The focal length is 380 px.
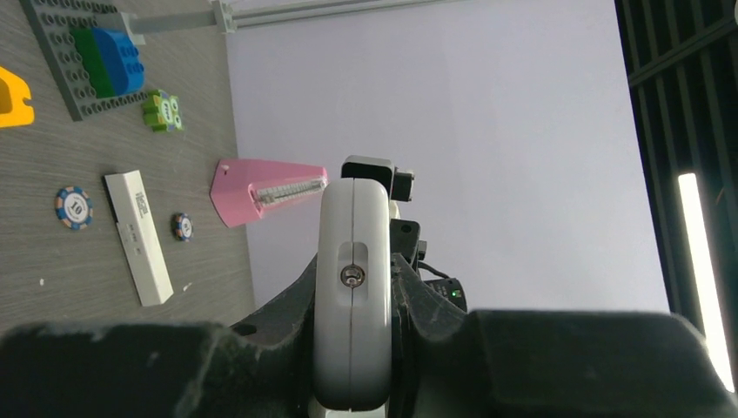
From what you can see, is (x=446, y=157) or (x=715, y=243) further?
(x=715, y=243)

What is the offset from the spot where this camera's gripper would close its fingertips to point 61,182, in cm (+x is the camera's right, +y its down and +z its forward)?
(-27.4, -4.3, 18.6)

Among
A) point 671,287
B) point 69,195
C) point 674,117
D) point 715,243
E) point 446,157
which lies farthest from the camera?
point 671,287

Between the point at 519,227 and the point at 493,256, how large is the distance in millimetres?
90

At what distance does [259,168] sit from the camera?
700 mm

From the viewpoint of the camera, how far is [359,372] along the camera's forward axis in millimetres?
75

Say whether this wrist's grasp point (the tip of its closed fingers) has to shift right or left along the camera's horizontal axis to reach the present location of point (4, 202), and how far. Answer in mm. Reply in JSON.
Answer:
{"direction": "left", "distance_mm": 271}

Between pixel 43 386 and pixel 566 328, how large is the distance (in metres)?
0.045

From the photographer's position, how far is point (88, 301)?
0.347 metres

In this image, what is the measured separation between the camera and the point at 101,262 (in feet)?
1.214

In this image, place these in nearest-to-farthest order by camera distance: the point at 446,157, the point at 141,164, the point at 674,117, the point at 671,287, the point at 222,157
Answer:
the point at 141,164 < the point at 222,157 < the point at 446,157 < the point at 674,117 < the point at 671,287

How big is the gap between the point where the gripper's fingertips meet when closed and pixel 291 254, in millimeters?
723

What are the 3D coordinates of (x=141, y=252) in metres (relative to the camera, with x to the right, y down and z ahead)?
(-0.248, 0.047, 0.408)

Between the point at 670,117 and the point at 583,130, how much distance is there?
179.6 cm

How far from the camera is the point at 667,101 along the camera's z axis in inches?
84.36

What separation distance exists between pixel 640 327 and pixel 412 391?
54 millimetres

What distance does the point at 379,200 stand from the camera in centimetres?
9.1

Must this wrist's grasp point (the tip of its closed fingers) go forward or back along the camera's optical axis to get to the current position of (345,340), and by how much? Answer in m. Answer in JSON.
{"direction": "back", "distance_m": 0.072}

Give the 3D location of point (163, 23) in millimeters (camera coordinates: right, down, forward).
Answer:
(-227, -205, 410)

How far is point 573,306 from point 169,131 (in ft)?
2.882

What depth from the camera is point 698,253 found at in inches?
81.21

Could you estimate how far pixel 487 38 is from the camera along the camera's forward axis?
0.889 meters

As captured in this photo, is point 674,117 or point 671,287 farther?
point 671,287

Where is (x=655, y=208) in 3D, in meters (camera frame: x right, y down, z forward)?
(1.816, -0.009, 2.357)

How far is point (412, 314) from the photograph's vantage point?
8.3 cm

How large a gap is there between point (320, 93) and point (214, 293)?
1.660 feet

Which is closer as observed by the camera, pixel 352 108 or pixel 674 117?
pixel 352 108
